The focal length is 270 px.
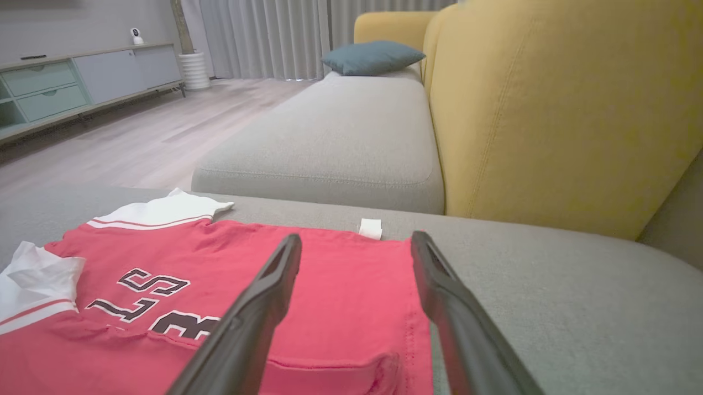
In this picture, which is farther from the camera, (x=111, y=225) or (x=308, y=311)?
(x=111, y=225)

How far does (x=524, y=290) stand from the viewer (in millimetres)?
243

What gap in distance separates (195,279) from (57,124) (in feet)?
9.600

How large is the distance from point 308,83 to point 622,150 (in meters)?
3.409

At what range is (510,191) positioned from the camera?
1.380ft

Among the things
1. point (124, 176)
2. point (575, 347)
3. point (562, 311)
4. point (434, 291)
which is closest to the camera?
point (434, 291)

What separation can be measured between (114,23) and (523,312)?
349.4 cm

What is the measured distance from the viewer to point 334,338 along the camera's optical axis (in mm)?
191

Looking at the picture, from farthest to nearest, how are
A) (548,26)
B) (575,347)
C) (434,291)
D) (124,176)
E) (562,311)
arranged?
(124,176) > (548,26) > (562,311) > (575,347) > (434,291)

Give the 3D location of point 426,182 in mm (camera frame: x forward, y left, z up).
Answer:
(540, -149, 30)

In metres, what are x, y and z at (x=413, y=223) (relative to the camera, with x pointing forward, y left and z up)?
(0.351, -0.080, -0.034)

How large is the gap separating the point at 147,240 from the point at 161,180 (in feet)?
3.856

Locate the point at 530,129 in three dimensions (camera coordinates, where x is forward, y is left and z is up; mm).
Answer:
(371, -242, 92)

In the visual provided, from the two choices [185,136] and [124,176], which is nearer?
[124,176]

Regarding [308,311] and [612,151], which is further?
[612,151]

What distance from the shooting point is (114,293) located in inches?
9.28

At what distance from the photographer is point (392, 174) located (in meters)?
0.535

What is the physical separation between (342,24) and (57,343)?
371.9 centimetres

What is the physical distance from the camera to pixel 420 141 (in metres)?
0.670

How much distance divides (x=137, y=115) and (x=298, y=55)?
1962 millimetres

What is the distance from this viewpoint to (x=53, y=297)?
0.697ft

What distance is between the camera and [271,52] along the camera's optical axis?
3.534 metres

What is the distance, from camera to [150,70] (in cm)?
241.8
